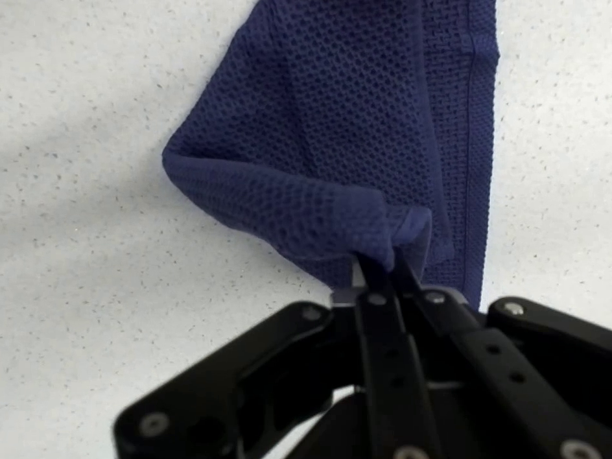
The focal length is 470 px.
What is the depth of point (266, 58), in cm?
27.0
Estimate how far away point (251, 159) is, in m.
0.297
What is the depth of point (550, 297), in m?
0.396
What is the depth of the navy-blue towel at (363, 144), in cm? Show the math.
Real size ≈ 20.7 cm
Opposite edges: (175, 131), (491, 153)
Size in pixels = √((491 - 175)² + (153 - 131)²) = 317 px
Distance from the camera = focal length · real size / size in pixels = 470 · 20.7 / 317 = 30.7 cm
